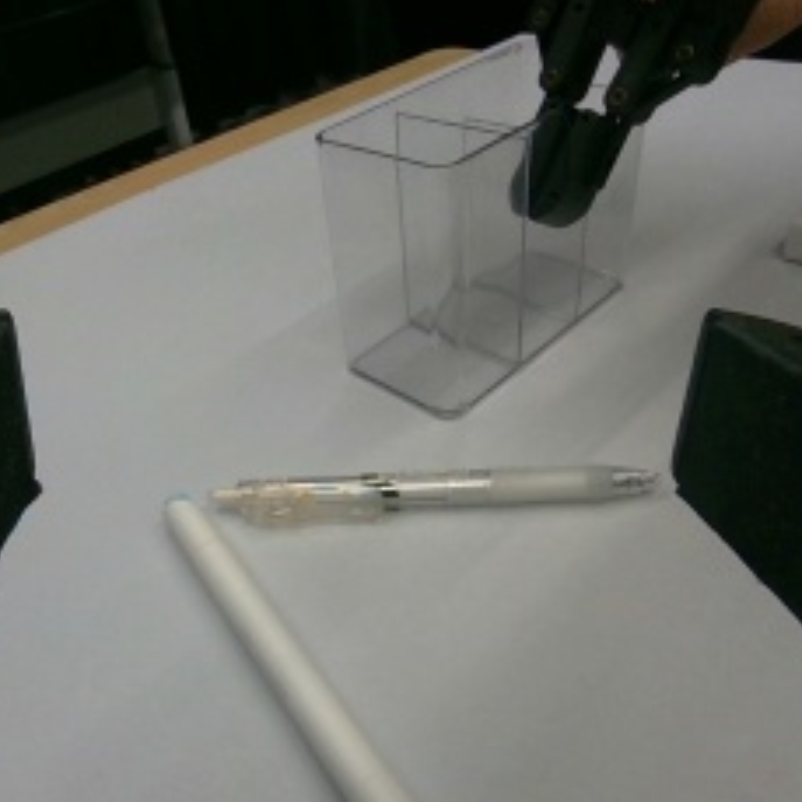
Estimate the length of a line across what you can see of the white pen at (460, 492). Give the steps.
Actual size ≈ 14.9 cm
Opposite edges: (215, 503), (652, 485)
Apparent size = √((652 - 215)² + (503 - 485)²) = 437 px
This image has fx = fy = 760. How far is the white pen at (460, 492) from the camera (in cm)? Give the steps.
Distance from the camera = focal length · actual size / apparent size = 760 · 14.9 / 437 = 25.9 cm
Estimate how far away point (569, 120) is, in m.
0.261
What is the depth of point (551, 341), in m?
0.320
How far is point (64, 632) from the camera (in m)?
0.240
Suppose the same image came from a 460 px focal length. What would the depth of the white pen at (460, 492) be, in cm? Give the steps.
Distance from the camera = focal length · actual size / apparent size = 460 · 14.9 / 437 = 15.7 cm
